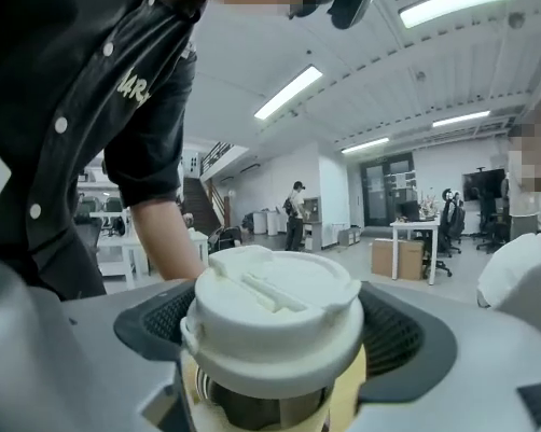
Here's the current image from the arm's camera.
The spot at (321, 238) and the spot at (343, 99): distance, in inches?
122.7 in

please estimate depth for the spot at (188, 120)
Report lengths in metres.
2.873 m

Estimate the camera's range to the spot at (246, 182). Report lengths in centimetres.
628.5 cm

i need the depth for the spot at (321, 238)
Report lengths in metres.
3.973 m

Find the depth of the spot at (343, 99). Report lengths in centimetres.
233.4 cm

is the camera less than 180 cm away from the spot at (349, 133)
No

